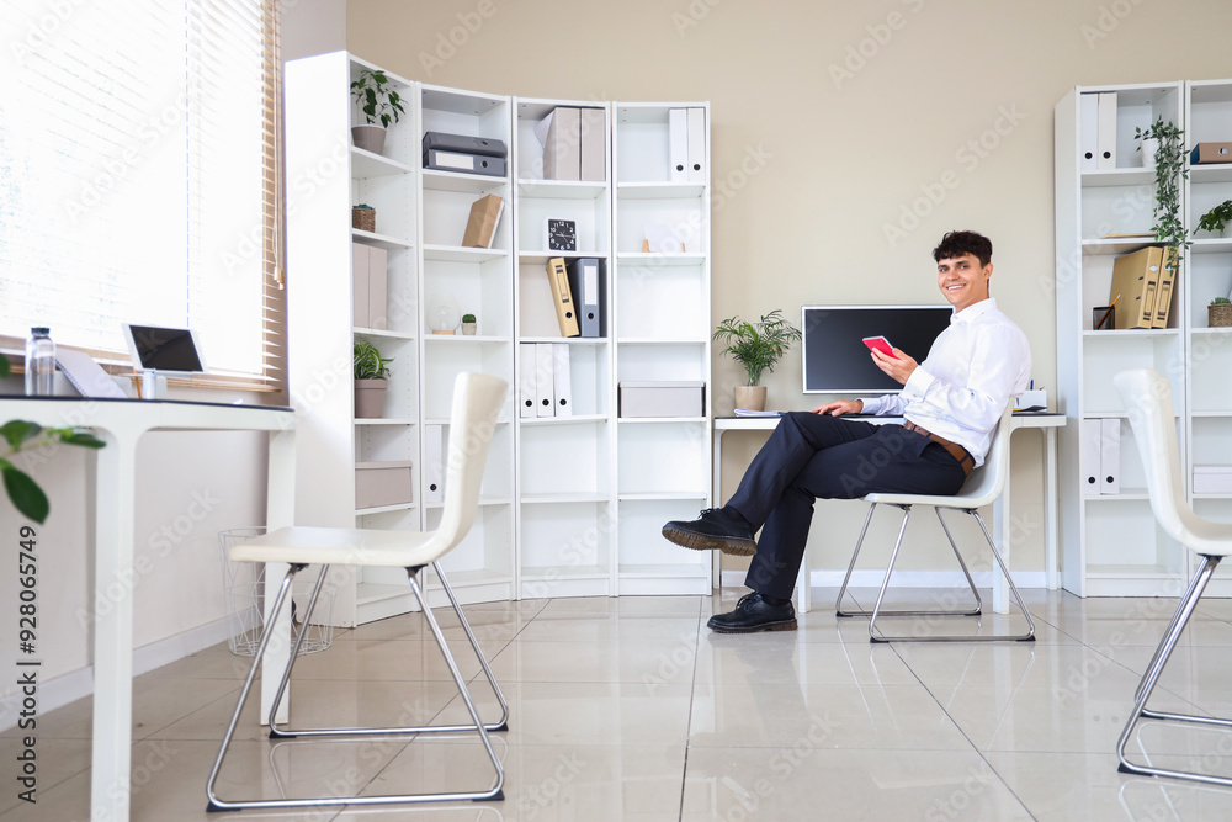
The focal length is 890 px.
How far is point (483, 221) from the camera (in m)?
3.604
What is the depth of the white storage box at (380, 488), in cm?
322.9
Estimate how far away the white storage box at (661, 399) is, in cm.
367.8
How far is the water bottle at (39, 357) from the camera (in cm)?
192.5
